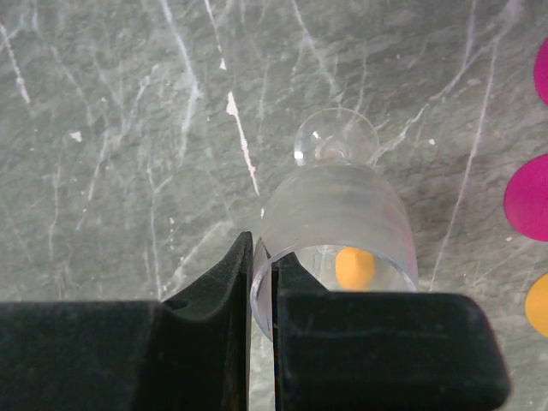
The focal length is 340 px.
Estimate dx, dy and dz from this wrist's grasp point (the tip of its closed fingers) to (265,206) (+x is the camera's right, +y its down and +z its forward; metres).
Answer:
(-0.012, -0.013, 0.179)

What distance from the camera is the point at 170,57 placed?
0.312 meters

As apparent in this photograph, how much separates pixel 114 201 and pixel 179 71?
158mm

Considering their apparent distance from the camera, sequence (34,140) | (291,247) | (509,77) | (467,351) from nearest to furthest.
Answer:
1. (467,351)
2. (291,247)
3. (509,77)
4. (34,140)

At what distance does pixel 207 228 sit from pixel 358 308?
1.065ft

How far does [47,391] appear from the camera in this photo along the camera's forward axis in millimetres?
29

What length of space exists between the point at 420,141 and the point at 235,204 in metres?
0.179

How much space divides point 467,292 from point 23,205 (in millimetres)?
490

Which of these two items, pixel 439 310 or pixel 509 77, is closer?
pixel 439 310

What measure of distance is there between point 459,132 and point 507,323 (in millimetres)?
182

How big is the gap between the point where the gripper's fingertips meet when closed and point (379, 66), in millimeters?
200

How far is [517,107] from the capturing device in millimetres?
262

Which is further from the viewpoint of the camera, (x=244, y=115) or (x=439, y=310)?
(x=244, y=115)

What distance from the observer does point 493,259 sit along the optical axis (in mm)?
295

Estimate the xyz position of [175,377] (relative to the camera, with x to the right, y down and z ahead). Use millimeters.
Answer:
(-9, 15, 29)

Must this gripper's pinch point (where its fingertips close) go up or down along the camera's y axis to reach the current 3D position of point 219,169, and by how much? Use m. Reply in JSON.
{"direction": "up", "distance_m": 0.050}

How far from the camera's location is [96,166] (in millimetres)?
359

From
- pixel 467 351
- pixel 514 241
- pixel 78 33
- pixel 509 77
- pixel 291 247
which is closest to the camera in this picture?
pixel 467 351

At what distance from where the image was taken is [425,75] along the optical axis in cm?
27.1

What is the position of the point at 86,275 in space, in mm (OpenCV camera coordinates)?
(-232, 86, 399)

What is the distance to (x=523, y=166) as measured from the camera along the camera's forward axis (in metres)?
0.271

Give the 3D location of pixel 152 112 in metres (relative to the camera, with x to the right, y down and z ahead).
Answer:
(-0.125, -0.089, 0.330)

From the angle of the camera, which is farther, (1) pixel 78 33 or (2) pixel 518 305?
(1) pixel 78 33

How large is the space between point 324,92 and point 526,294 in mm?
254

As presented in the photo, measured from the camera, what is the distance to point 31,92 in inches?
13.92

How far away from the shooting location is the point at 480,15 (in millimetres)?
253

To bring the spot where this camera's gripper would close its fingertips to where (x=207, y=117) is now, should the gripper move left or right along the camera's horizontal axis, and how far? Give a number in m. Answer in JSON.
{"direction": "left", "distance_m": 0.066}
